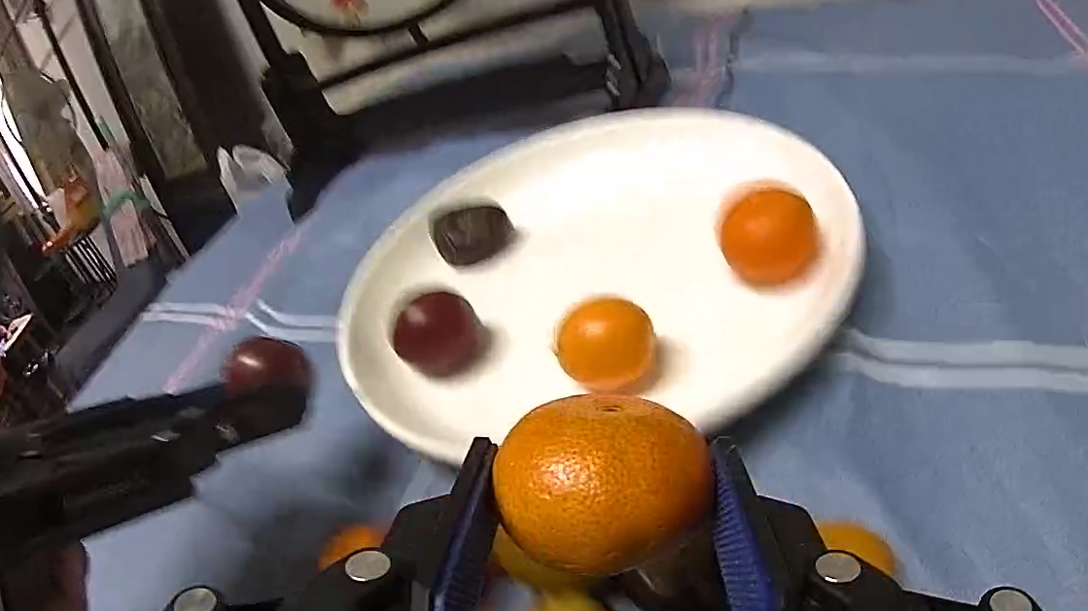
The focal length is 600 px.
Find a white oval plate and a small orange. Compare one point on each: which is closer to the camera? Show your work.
White oval plate: at (614, 204), depth: about 34.9 cm
Small orange: at (766, 230), depth: about 24.4 cm
Depths: 24.4 < 34.9
Closer to the camera: small orange
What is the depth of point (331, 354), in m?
0.33
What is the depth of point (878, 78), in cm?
39.6
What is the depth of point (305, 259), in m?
0.43
